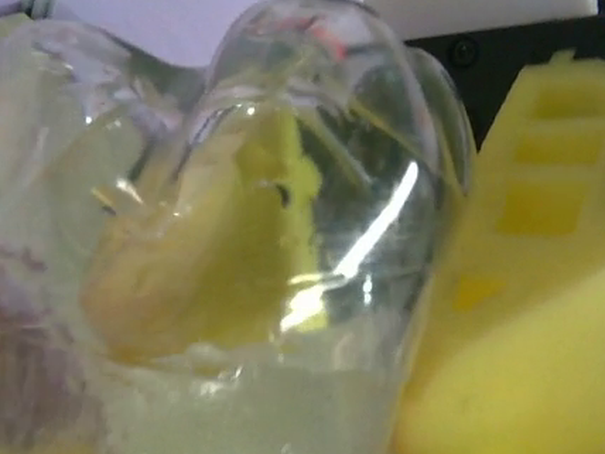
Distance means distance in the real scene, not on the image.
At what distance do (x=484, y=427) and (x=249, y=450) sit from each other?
25 mm

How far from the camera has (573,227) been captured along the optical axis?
0.065 m

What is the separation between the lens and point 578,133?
0.078 meters

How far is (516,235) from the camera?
0.220ft

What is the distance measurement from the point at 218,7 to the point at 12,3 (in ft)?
0.950

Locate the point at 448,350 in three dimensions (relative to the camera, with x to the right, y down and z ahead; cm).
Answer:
(1.5, 1.3, 5.7)

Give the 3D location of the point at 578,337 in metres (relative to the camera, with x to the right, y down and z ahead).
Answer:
(0.030, 0.012, 0.060)

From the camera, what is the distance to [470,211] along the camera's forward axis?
7.3cm

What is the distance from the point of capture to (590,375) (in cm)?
6.1

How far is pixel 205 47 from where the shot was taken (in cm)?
72.3

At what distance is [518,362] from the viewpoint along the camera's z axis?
2.27 inches

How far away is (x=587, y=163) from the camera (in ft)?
0.239

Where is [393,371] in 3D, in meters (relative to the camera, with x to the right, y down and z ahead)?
(0.010, 0.015, 0.058)

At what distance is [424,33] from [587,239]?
0.087 meters

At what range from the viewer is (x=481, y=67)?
11.7 cm

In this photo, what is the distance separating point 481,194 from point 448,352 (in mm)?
27

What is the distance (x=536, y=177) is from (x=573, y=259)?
16mm

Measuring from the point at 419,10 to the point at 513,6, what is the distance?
21mm
